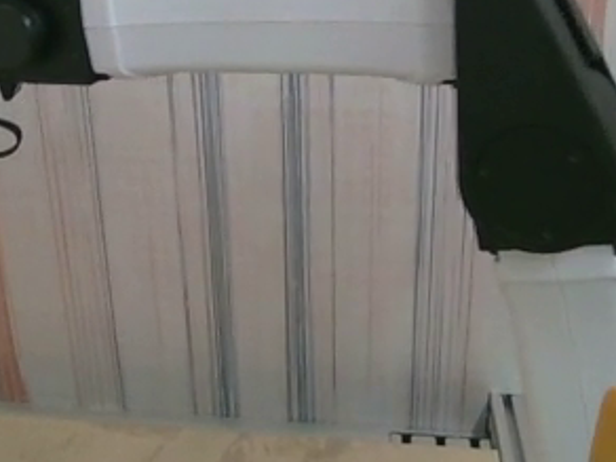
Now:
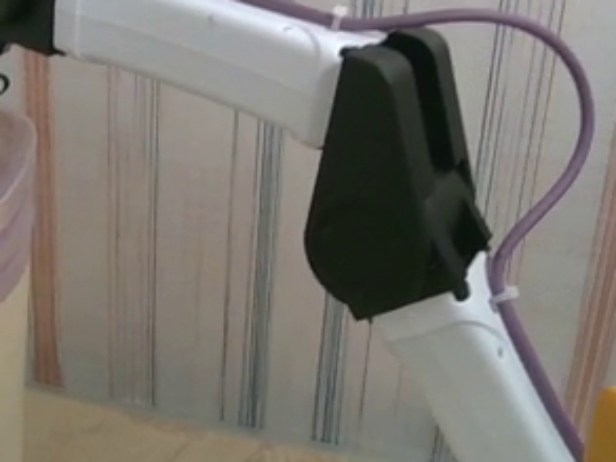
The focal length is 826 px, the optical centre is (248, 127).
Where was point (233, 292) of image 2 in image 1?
[190, 284]
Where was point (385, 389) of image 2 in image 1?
[355, 361]
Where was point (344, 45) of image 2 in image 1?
moved
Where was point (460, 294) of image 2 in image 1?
moved
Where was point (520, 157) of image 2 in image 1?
hidden
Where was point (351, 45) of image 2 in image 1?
moved
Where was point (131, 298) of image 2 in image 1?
[88, 304]
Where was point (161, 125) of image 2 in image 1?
[95, 124]
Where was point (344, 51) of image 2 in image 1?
moved
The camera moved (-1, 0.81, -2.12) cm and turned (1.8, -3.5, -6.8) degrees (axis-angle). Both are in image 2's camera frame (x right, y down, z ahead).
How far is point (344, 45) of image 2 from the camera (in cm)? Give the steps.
Same point in image 1: it moved, so can't triangulate
Depth ≈ 39.2 cm
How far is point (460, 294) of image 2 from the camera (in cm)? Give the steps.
Same point in image 1: it moved, so can't triangulate
Depth ≈ 38.2 cm
